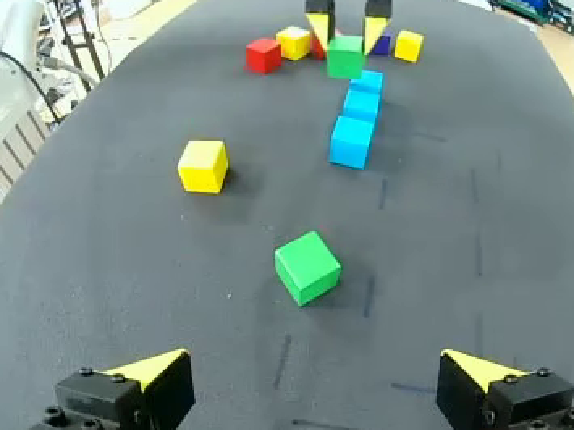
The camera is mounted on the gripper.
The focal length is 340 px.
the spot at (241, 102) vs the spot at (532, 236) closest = spot at (532, 236)
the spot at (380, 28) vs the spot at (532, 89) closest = spot at (380, 28)
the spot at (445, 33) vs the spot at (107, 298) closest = spot at (107, 298)
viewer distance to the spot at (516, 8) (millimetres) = 2605
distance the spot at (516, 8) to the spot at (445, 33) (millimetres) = 3663
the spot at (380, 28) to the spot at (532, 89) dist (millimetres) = 307
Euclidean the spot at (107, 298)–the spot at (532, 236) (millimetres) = 350
